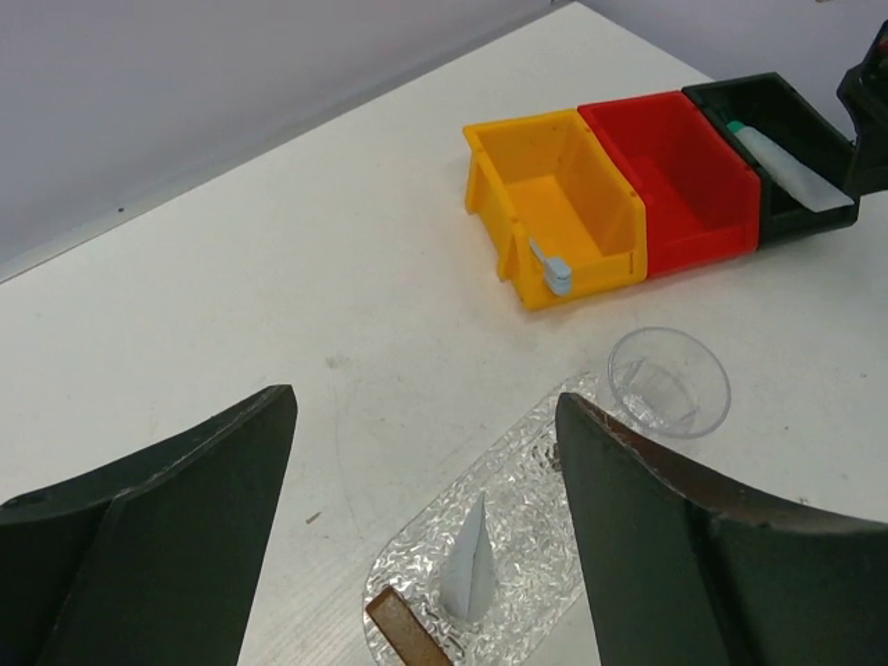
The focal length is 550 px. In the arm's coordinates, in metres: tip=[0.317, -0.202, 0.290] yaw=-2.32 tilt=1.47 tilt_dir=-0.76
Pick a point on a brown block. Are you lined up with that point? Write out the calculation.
Brown block: at (403, 625)
Going straight down, the gripper lands at: (415, 578)
Offset right in the image ≈ -0.006 m
Offset up in the image ≈ -0.037 m
Image right, in the arm's axes = (cos(yaw), sin(yaw)) = (cos(-2.32), sin(-2.32)) = (-0.681, -0.732)
Image up, in the arm's axes = (-sin(yaw), cos(yaw)) = (0.732, -0.681)
Move = offset right * image right + offset up * image up = -0.006 * (-0.681, -0.732) + (-0.037) * (0.732, -0.681) = (-0.023, 0.030) m
Goal = tip + move = (0.317, -0.202) + (-0.023, 0.030) = (0.294, -0.172) m
Length of the move = sqrt((-0.023)^2 + 0.030^2) = 0.038 m
Lined up (within 0.02 m)? 0.038 >= 0.02, so no
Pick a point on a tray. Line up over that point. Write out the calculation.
Tray: at (521, 486)
Going straight down, the gripper lands at: (415, 578)
Offset right in the image ≈ 0.078 m
Offset up in the image ≈ 0.067 m
Image right, in the arm's axes = (cos(yaw), sin(yaw)) = (cos(-2.32), sin(-2.32)) = (-0.681, -0.732)
Image up, in the arm's axes = (-sin(yaw), cos(yaw)) = (0.732, -0.681)
Move = offset right * image right + offset up * image up = 0.078 * (-0.681, -0.732) + 0.067 * (0.732, -0.681) = (-0.004, -0.103) m
Goal = tip + move = (0.317, -0.202) + (-0.004, -0.103) = (0.313, -0.305) m
Length of the move = sqrt((-0.004)^2 + (-0.103)^2) = 0.103 m
Already lined up (within 0.02 m)? 0.103 >= 0.02, so no
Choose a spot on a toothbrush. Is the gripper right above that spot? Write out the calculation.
Toothbrush: at (554, 265)
Going straight down, the gripper lands at: (415, 578)
Offset right in the image ≈ 0.104 m
Offset up in the image ≈ 0.228 m
Image right, in the arm's axes = (cos(yaw), sin(yaw)) = (cos(-2.32), sin(-2.32)) = (-0.681, -0.732)
Image up, in the arm's axes = (-sin(yaw), cos(yaw)) = (0.732, -0.681)
Move = offset right * image right + offset up * image up = 0.104 * (-0.681, -0.732) + 0.228 * (0.732, -0.681) = (0.096, -0.231) m
Goal = tip + move = (0.317, -0.202) + (0.096, -0.231) = (0.413, -0.433) m
Length of the move = sqrt(0.096^2 + (-0.231)^2) = 0.250 m
Lined up (within 0.02 m)? 0.250 >= 0.02, so no
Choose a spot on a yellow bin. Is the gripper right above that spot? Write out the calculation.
Yellow bin: at (600, 261)
Going straight down, the gripper lands at: (415, 578)
Offset right in the image ≈ 0.152 m
Offset up in the image ≈ 0.253 m
Image right, in the arm's axes = (cos(yaw), sin(yaw)) = (cos(-2.32), sin(-2.32)) = (-0.681, -0.732)
Image up, in the arm's axes = (-sin(yaw), cos(yaw)) = (0.732, -0.681)
Move = offset right * image right + offset up * image up = 0.152 * (-0.681, -0.732) + 0.253 * (0.732, -0.681) = (0.082, -0.284) m
Goal = tip + move = (0.317, -0.202) + (0.082, -0.284) = (0.399, -0.486) m
Length of the move = sqrt(0.082^2 + (-0.284)^2) = 0.296 m
Lined up (within 0.02 m)? 0.296 >= 0.02, so no
